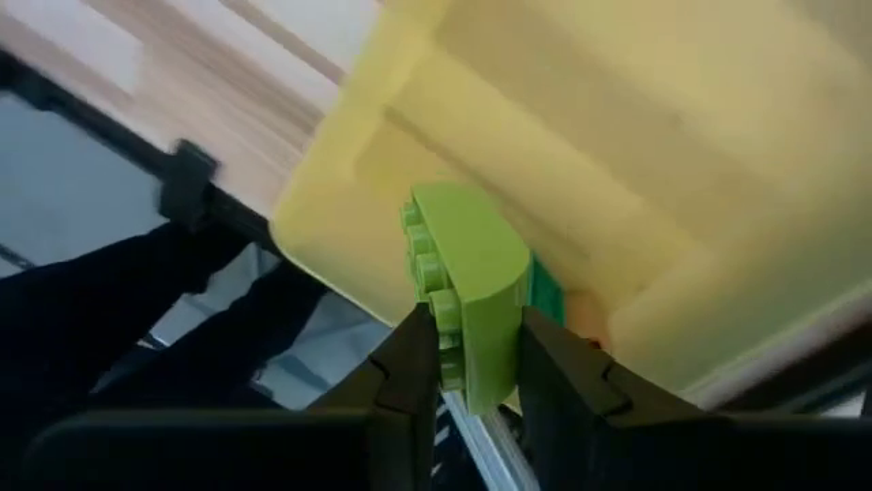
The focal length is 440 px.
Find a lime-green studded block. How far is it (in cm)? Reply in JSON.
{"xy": [468, 259], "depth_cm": 9.4}
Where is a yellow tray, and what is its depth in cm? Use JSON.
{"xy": [656, 123], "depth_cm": 19.8}
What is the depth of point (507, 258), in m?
0.093
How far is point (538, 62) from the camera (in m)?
0.196
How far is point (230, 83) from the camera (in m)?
0.231
